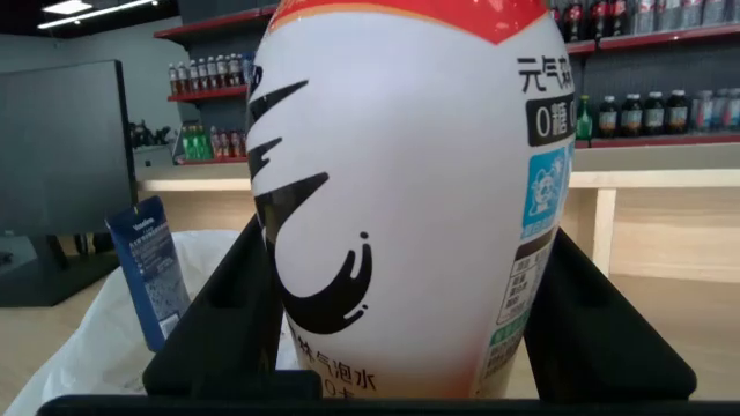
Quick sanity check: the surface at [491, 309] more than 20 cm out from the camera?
nope
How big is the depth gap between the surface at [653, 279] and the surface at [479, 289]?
The gap is 47.0 cm.
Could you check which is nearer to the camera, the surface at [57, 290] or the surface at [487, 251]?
The surface at [487, 251] is closer to the camera.
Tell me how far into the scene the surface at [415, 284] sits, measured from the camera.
Somewhere near 6.9 cm.
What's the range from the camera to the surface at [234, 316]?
Estimated at 7.9 cm.
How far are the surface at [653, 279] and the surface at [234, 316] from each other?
It comes to 63.8 cm.
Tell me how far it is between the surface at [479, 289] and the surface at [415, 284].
1.2 cm or so.
